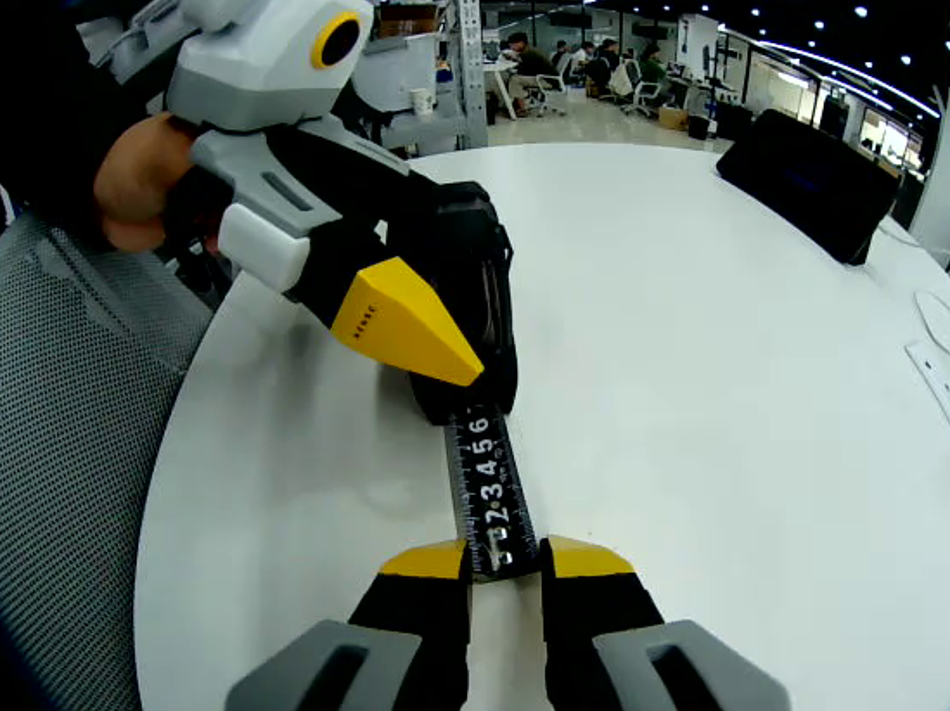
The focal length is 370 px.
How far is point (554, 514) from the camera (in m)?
0.129
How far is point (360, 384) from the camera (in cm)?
17.7
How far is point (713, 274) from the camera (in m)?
0.223
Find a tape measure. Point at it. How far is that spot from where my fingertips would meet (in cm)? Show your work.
Where the fingertips would meet: pixel (506, 535), depth ≈ 12.5 cm
Tape measure: pixel (490, 506), depth ≈ 11.9 cm
Forward = object depth − fingertip depth = 11.9 − 12.5 = -0.6 cm
Right of the fingertips ≈ -0.6 cm
Down from the fingertips ≈ -1.5 cm
Total distance = √(forward² + right² + down²) = √((-0.6)² + (-0.6)² + (-1.5)²) = 1.7 cm
